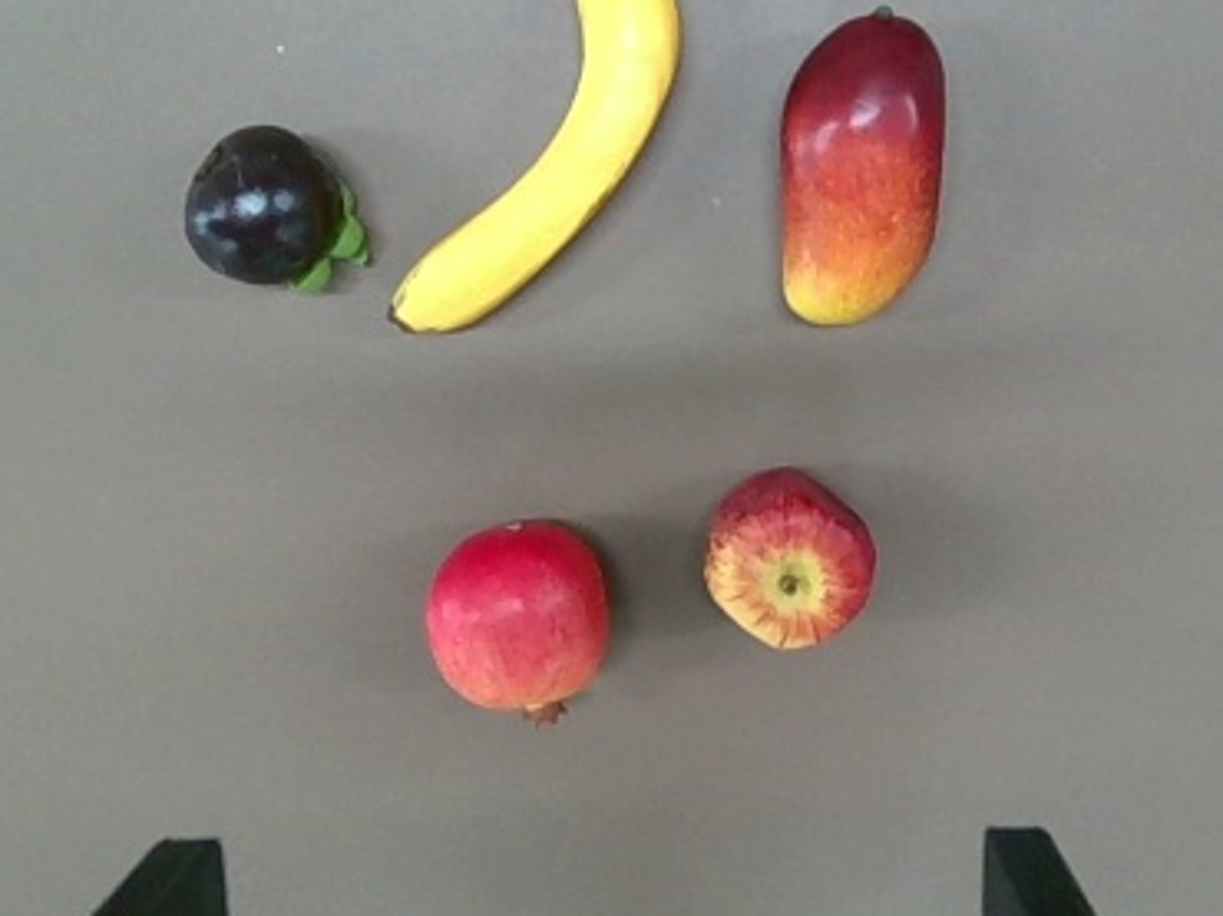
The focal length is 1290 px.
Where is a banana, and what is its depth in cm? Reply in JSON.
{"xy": [520, 233], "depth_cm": 50.7}
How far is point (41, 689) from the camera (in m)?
0.597
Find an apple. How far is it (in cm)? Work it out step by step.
Location: (791, 553)
Endpoints: (724, 498), (848, 622)
Apparent size = √((848 - 724)² + (622 - 498)²) = 175 px
Real size ≈ 7.0 cm
Distance = focal length × real size / apparent size = 1290 × 7.0 / 175 = 51.6 cm
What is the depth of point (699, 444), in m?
0.563
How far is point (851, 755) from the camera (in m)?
0.599
